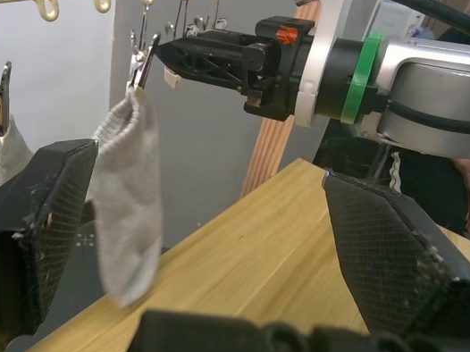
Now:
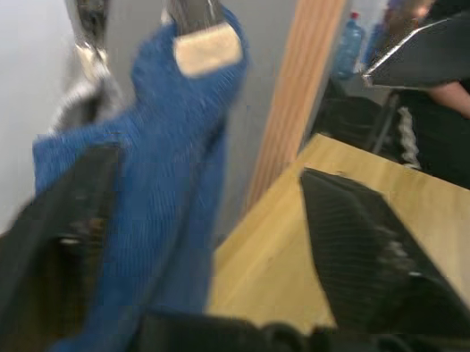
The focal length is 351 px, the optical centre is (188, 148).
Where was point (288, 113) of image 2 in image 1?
[271, 138]
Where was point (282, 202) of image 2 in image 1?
[258, 204]
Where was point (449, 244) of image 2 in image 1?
hidden
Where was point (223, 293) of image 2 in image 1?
[202, 256]
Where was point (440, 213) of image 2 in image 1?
hidden
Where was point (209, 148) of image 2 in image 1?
moved
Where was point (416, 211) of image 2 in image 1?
hidden
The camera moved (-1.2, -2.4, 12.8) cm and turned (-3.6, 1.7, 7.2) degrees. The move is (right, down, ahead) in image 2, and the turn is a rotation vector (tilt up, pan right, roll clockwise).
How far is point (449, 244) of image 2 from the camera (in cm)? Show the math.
Same point in image 1: hidden, so can't triangulate
Depth ≈ 33.1 cm
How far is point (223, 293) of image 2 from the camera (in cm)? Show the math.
Same point in image 1: (202, 256)
Lens distortion: small
Without the rotation = (202, 256) rotated by (3.6, -1.7, -7.2) degrees = (203, 230)
Parallax in y = 230 − 293 = -63 px
Pixels from centre = 230 − 148 = 82 px
Depth = (focal length × move down − pixels from centre × move ahead) / parallax = (351 × (-2.4) − 82 × 12.8) / (-63) = (-842.4 − 1049.6) / (-63) = -1892 / (-63) = 30.0 cm
